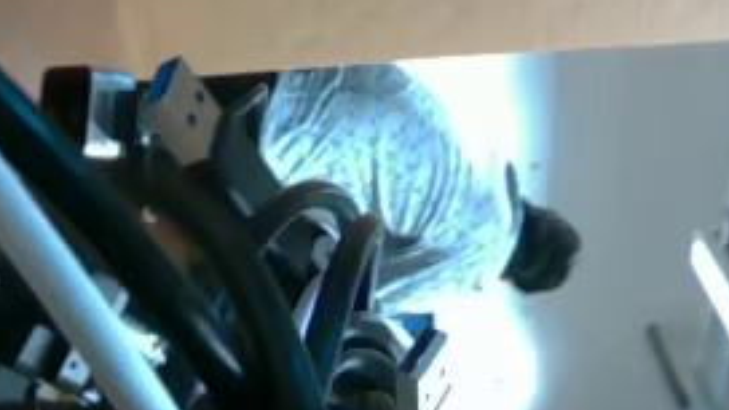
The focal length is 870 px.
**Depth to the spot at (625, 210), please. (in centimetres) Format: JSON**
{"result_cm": 407.8}

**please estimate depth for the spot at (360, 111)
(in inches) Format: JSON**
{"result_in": 62.5}

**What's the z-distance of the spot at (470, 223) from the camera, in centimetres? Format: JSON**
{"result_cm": 167.3}

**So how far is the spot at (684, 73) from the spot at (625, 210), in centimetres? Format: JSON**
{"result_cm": 67.4}

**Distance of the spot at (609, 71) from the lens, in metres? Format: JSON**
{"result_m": 3.760}

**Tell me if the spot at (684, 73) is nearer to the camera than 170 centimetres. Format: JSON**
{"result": false}

